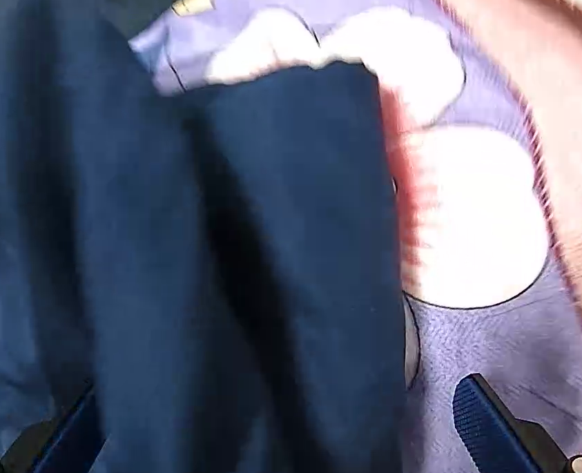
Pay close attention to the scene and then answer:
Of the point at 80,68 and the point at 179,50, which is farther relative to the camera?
the point at 179,50

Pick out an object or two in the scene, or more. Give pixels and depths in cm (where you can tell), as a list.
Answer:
- sheet (482, 362): 13.5 cm
- garment (179, 293)

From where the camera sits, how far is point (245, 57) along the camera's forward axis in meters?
0.19

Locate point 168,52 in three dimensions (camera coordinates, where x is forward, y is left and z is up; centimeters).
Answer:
(21.5, 6.8, 10.3)

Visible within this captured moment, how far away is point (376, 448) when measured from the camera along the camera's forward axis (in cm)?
10.7

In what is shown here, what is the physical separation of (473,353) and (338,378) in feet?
0.19

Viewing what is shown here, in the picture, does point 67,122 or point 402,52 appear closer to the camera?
point 67,122

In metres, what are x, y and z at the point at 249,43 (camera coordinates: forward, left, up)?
(0.193, 0.020, 0.095)

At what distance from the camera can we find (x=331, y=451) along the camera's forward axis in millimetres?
105

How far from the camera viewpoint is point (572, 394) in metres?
0.12

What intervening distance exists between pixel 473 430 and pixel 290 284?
6.5cm

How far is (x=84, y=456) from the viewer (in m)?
0.08

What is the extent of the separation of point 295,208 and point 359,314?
1.35 inches

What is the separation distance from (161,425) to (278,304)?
4.6 centimetres

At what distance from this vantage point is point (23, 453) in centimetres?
6.8

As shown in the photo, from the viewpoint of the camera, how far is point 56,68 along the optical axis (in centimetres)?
10.8

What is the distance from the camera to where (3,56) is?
103 mm
